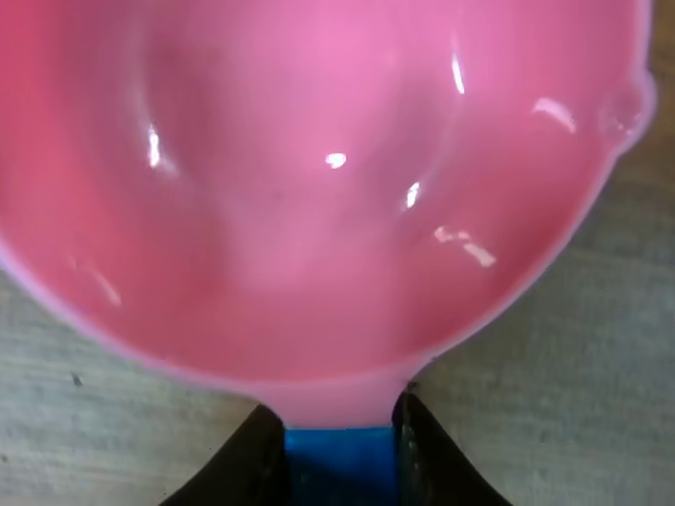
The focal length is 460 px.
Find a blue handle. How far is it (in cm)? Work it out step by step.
Location: (341, 461)
Opposite edges: (289, 469), (395, 466)
Apparent span = √((395 − 289)² + (469 − 466)²) = 106 px
True span ≈ 1.7 cm
Depth = focal length × true span ÷ apparent span = 460 × 1.7 ÷ 106 = 7.4 cm
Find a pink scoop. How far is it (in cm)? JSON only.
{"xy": [279, 182], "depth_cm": 8.3}
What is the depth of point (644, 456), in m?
0.10
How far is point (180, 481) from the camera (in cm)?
10.0
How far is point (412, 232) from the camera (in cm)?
8.7
